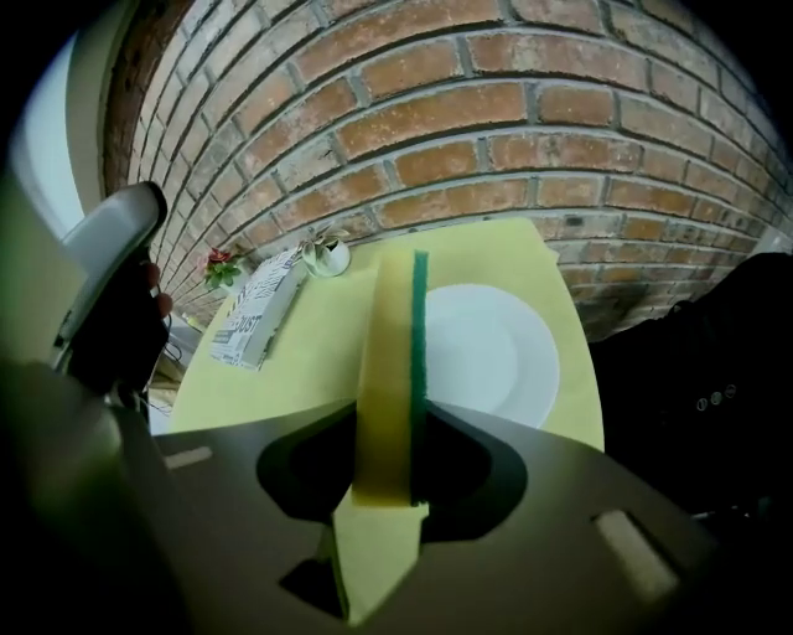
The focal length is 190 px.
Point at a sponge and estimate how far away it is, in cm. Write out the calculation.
Location: (392, 388)
Endpoints: (361, 376), (425, 380)
Span in the image = sqrt((425 - 361)^2 + (380 - 376)^2) = 64 px
Real span: about 3.4 cm
Depth = focal length * real span / span in the image = 190 * 3.4 / 64 = 10.1 cm
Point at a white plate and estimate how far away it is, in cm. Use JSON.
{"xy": [491, 351], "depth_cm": 14.7}
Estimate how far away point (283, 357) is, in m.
0.237
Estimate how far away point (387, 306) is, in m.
0.108
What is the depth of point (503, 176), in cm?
19.5
